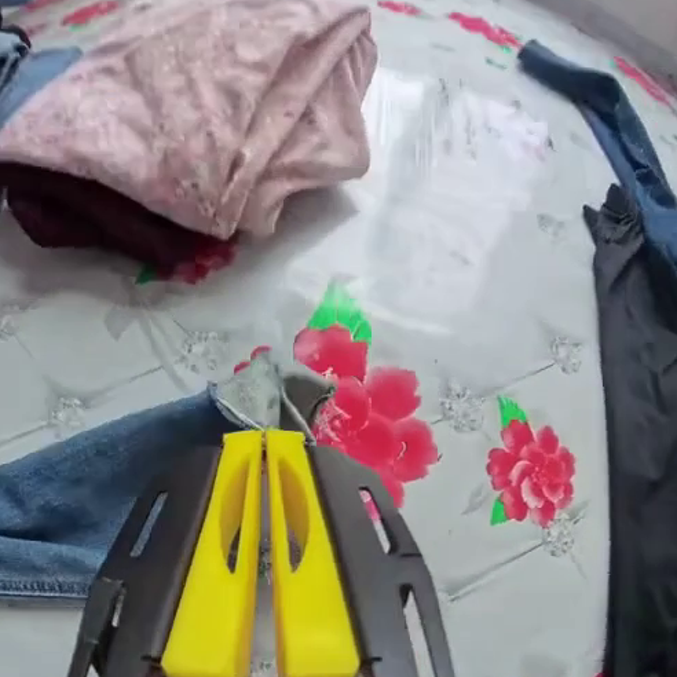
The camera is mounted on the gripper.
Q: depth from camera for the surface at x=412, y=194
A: Around 443 millimeters.
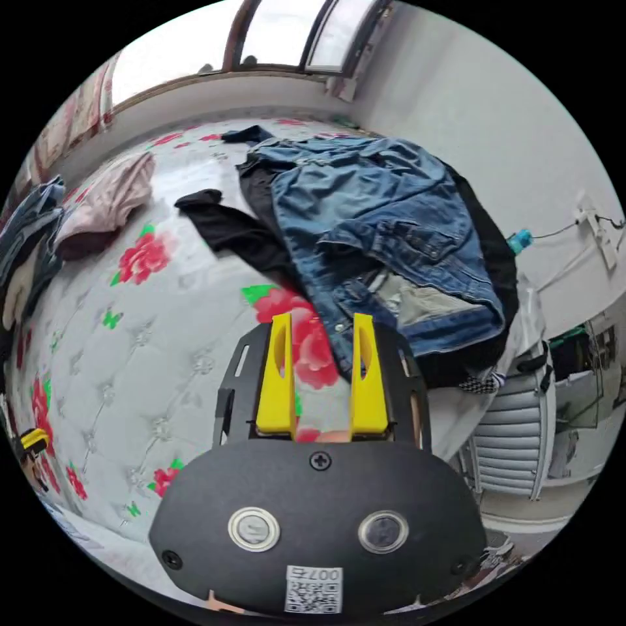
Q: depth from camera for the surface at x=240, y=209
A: Around 424 millimeters.
